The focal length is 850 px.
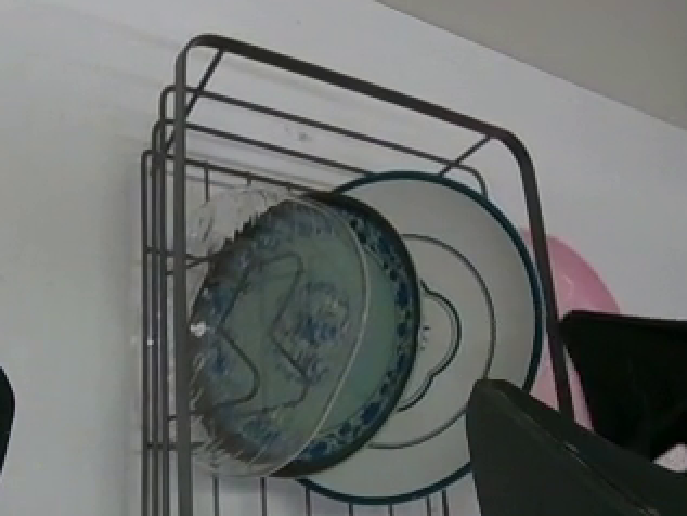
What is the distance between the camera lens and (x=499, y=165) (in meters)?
0.73

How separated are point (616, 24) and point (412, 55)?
0.19 meters

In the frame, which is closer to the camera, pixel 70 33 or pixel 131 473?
pixel 131 473

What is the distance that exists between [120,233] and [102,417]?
10.9 centimetres

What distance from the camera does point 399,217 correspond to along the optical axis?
471mm

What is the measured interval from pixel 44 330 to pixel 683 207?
0.68 meters

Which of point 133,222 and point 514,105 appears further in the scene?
point 514,105

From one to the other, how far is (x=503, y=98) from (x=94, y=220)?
41.5 cm

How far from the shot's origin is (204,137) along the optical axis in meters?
0.55

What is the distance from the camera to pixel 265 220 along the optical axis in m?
0.47

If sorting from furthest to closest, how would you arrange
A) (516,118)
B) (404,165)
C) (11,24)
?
(516,118)
(404,165)
(11,24)

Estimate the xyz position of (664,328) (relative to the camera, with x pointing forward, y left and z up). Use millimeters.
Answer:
(341, -124, -28)

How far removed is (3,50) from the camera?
1.570 ft

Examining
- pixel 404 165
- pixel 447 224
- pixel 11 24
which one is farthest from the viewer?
pixel 404 165

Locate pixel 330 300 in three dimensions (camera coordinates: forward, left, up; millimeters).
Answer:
(431, 7, -22)

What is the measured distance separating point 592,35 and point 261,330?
472mm

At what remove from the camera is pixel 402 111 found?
67.2 cm

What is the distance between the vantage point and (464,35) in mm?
750

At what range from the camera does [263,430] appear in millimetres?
415

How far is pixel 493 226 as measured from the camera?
0.44 m

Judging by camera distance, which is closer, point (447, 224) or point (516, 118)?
point (447, 224)

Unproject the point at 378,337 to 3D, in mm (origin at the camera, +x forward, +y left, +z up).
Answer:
(414, -16, -38)

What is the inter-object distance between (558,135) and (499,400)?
69.5cm
